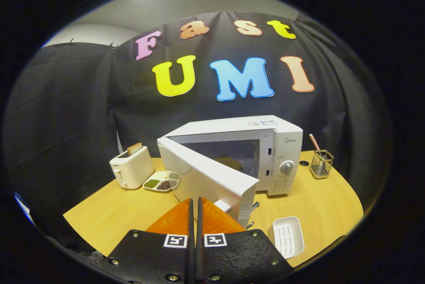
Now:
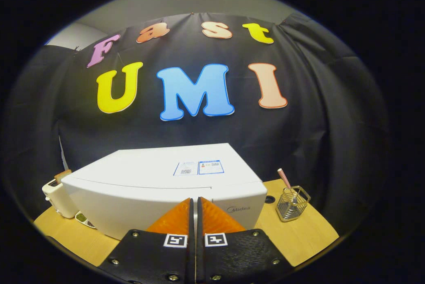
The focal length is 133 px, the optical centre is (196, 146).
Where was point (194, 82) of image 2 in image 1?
[241, 72]
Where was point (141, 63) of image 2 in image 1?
[193, 56]
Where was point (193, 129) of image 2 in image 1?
[243, 107]
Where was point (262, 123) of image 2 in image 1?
[296, 104]
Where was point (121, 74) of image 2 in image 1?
[177, 64]
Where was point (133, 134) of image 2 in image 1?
[195, 113]
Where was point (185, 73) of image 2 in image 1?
[232, 64]
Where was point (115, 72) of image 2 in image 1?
[170, 63]
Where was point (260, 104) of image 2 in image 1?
[293, 88]
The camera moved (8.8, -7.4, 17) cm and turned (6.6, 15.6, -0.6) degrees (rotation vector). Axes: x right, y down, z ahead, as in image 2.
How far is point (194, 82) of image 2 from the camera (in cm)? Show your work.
Same point in image 1: (241, 72)
Lens distortion: too large to triangulate
Depth ≈ 54.4 cm
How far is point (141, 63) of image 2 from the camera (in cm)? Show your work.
Same point in image 1: (193, 56)
Lens distortion: too large to triangulate
Depth ≈ 53.0 cm
